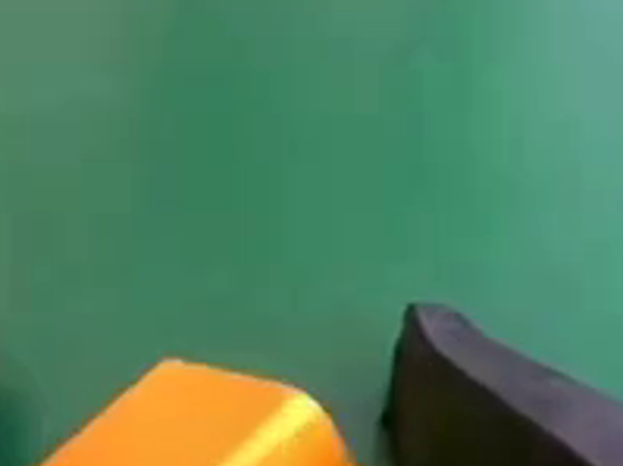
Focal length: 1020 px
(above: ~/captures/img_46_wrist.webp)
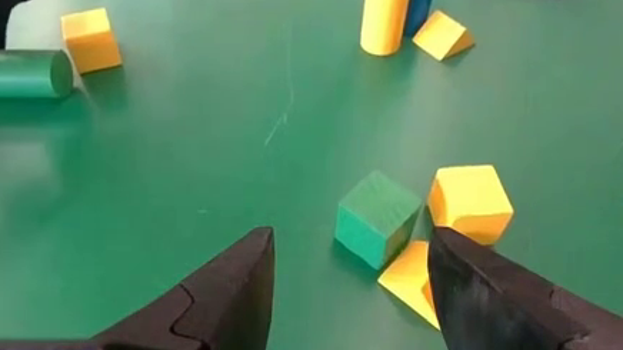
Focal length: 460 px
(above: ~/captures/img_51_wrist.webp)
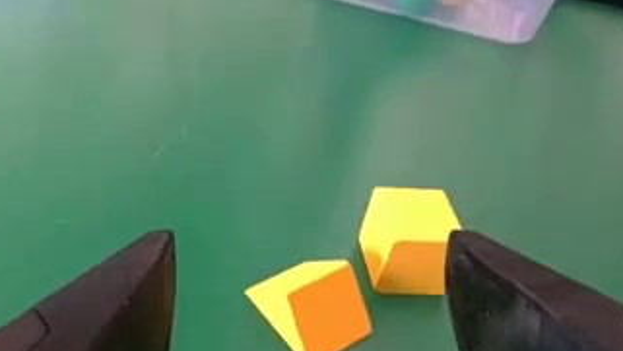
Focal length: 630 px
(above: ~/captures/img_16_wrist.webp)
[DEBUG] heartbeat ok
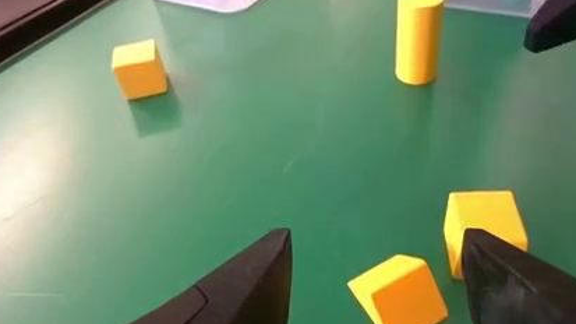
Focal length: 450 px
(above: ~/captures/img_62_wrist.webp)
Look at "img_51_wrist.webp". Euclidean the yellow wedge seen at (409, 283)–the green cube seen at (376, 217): 35 millimeters
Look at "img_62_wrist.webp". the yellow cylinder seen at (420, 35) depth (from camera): 299 millimeters
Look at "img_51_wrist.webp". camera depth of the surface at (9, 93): 303 millimeters
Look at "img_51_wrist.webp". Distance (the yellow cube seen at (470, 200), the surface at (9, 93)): 295 millimeters
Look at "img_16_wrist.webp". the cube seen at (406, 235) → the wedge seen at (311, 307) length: 45 millimeters
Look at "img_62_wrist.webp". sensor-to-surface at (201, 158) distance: 302 millimeters
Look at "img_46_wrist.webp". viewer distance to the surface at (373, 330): 113 millimeters
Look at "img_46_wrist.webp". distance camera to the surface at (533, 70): 137 millimeters
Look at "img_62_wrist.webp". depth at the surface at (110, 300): 234 millimeters
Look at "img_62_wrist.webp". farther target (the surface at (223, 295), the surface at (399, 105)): the surface at (399, 105)
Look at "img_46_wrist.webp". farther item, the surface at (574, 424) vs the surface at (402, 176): the surface at (402, 176)
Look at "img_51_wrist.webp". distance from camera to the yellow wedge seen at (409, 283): 218 millimeters
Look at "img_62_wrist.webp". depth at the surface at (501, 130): 279 millimeters
